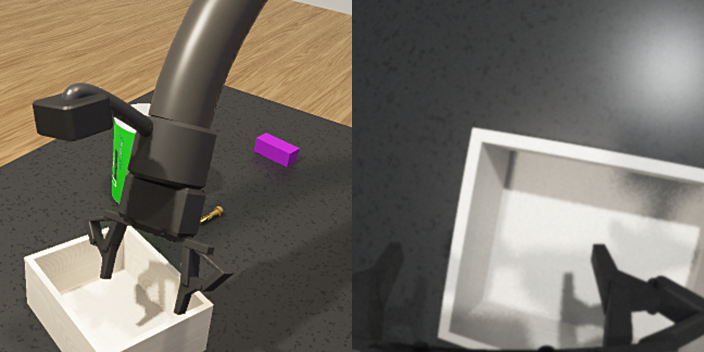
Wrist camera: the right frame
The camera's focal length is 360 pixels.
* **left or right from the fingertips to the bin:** right
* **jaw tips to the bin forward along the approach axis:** 5.9 cm
